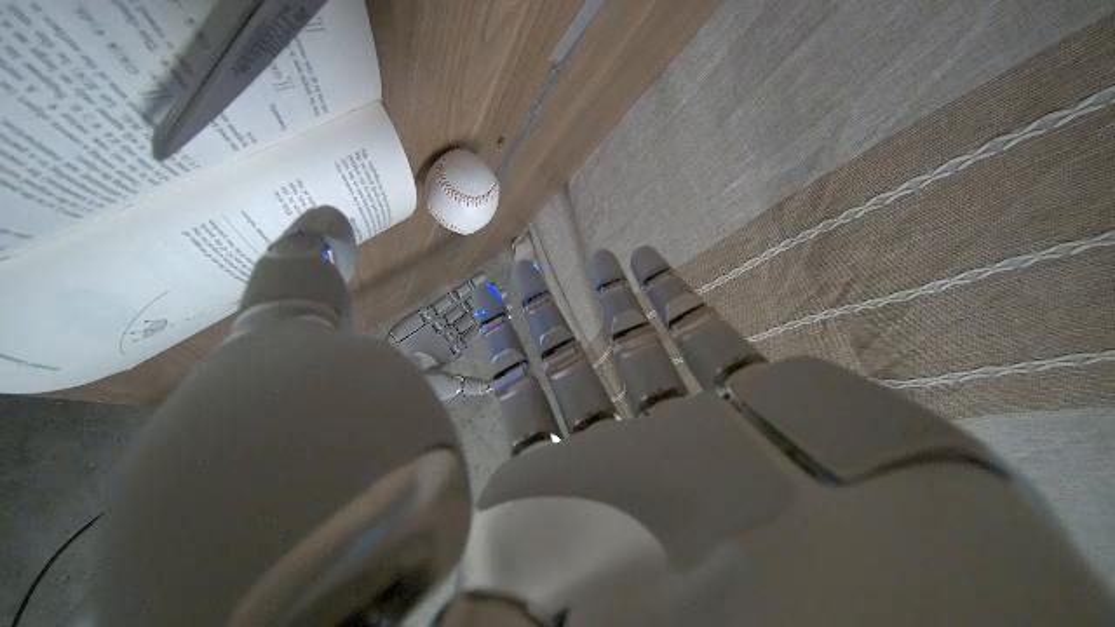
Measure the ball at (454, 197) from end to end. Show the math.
Real size ≈ 6.9 cm
Endpoints: (434, 218), (487, 165)
Apparent size = √((487 − 434)² + (218 − 165)²) = 75 px
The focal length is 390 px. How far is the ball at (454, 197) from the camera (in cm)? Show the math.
Depth = focal length × real size ÷ apparent size = 390 × 6.9 ÷ 75 = 35.9 cm
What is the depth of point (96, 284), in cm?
19.9
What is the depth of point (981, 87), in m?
0.350
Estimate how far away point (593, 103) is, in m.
0.500
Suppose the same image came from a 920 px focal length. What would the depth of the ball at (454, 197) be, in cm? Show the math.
Depth = focal length × real size ÷ apparent size = 920 × 6.9 ÷ 75 = 84.6 cm
